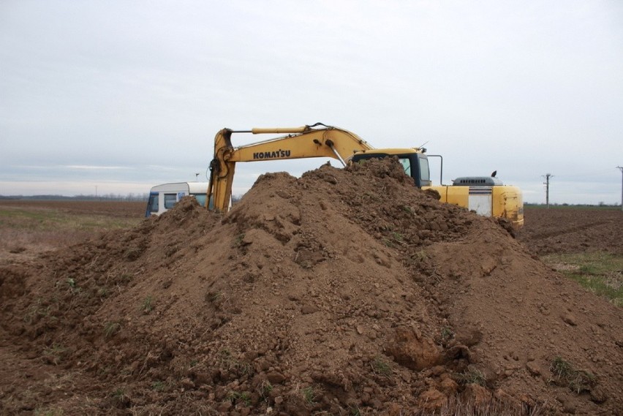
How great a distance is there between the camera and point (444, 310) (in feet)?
16.8

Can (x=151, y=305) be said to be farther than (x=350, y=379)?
Yes

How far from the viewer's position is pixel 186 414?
384 cm

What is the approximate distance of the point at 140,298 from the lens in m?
5.84

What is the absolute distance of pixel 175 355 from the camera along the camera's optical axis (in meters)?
4.59

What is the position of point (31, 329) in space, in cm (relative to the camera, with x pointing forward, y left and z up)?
(623, 349, -151)

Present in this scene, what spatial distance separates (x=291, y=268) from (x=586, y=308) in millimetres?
3240

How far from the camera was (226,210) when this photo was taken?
10484mm

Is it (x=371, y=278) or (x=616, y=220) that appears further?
(x=616, y=220)

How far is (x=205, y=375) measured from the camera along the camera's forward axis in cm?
417

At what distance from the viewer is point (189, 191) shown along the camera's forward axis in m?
18.5

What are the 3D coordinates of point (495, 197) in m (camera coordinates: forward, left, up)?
(11.04, -4.06, 0.23)

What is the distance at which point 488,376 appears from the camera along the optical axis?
4.29 meters

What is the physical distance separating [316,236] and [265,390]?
2.05 m

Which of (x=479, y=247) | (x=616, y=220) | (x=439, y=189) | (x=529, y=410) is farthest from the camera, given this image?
(x=616, y=220)

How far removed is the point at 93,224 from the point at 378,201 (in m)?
22.6

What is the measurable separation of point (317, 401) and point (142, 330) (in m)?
2.18

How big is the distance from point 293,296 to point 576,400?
2617 millimetres

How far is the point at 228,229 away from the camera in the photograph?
6238 millimetres

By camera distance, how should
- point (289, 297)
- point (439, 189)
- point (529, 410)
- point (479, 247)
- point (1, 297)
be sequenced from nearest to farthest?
point (529, 410), point (289, 297), point (479, 247), point (1, 297), point (439, 189)

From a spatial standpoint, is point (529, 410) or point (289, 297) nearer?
point (529, 410)

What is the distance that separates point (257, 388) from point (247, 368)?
211 mm

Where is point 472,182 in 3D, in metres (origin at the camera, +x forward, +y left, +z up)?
(12.42, -3.99, 0.64)
